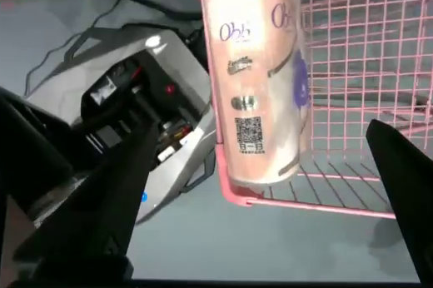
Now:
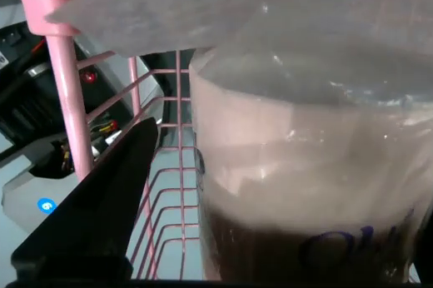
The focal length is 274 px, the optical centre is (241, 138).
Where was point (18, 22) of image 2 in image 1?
[124, 58]
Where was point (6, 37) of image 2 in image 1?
[116, 70]
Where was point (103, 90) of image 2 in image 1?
[179, 98]
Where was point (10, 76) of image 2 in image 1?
[117, 97]
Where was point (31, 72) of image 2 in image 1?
[133, 90]
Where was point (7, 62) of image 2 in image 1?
[115, 87]
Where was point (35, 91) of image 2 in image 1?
[133, 105]
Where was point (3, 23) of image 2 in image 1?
[115, 60]
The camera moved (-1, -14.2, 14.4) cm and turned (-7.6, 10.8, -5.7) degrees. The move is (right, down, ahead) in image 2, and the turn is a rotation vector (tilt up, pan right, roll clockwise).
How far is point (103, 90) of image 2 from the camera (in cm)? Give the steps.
In image 1: (179, 98)
Lens distortion: small
Without the rotation = (179, 98) rotated by (7.6, -10.8, 5.7) degrees = (125, 47)
Shift in y = 47 - 90 = -43 px
Pixels from centre = 47 - 138 = -91 px
Depth = (focal length * move down - pixels from centre * move ahead) / shift = (274 * (-14.2) - (-91) * 14.4) / (-43) = (-3890.8 - (-1310.4)) / (-43) = -2580.4 / (-43) = 60.0 cm
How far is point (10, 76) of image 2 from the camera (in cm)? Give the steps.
In image 1: (117, 97)
Lens distortion: small
Without the rotation = (117, 97) rotated by (7.6, -10.8, 5.7) degrees = (50, 35)
Shift in y = 35 - 76 = -41 px
Pixels from centre = 35 - 138 = -103 px
Depth = (focal length * move down - pixels from centre * move ahead) / shift = (274 * (-14.2) - (-103) * 14.4) / (-41) = (-3890.8 - (-1483.2)) / (-41) = -2407.6 / (-41) = 58.7 cm
